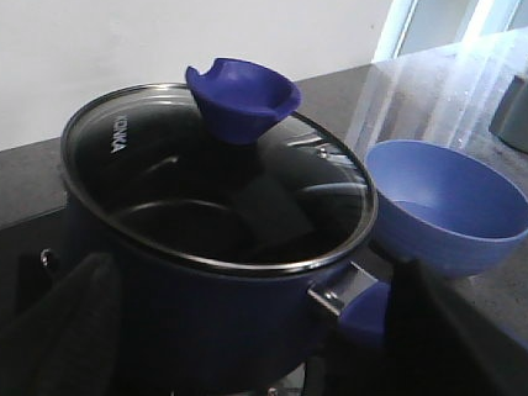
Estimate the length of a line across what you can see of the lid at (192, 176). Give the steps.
Real size ≈ 15.4 cm
Edges: (62, 143), (372, 222)
Size in the image = √((372 − 62)² + (222 − 143)²) = 320 px
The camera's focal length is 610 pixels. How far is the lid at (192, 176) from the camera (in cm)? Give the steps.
Distance from the camera = focal length × real size ÷ size in the image = 610 × 15.4 ÷ 320 = 29.4 cm
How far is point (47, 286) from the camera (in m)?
0.33
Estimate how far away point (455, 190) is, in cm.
58.4
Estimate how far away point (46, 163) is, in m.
0.54
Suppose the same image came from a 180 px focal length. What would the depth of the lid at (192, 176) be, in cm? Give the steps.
Distance from the camera = focal length × real size ÷ size in the image = 180 × 15.4 ÷ 320 = 8.7 cm
